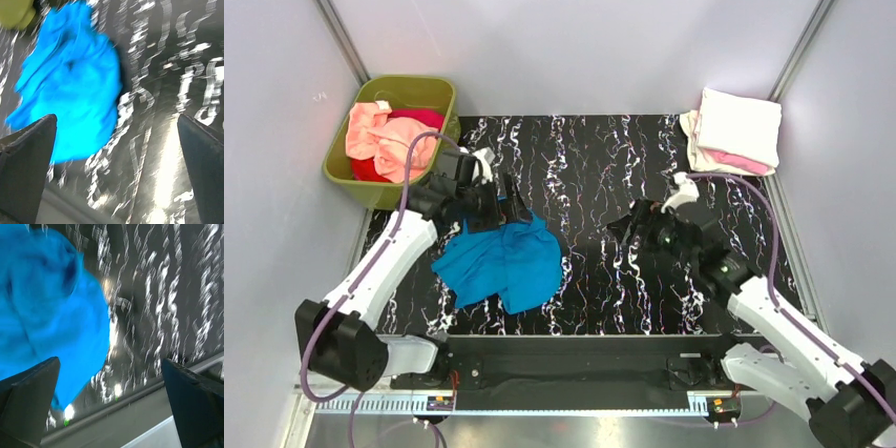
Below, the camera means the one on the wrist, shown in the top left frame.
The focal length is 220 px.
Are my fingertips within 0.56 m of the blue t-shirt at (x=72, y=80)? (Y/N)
Y.
